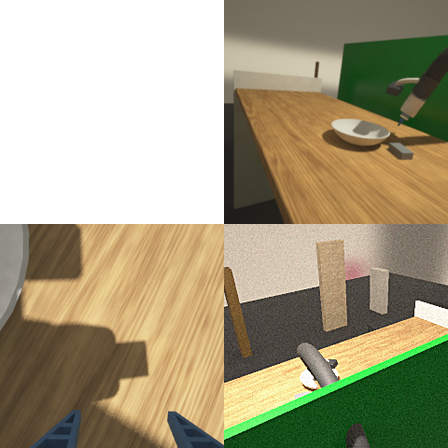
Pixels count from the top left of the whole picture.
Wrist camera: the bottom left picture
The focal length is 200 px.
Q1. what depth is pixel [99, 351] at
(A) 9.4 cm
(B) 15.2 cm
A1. B

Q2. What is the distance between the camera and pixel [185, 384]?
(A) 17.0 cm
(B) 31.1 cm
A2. A

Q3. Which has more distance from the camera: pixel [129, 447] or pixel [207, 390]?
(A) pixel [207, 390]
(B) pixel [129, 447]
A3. A

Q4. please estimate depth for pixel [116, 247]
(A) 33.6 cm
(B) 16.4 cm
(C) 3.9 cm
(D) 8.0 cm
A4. B

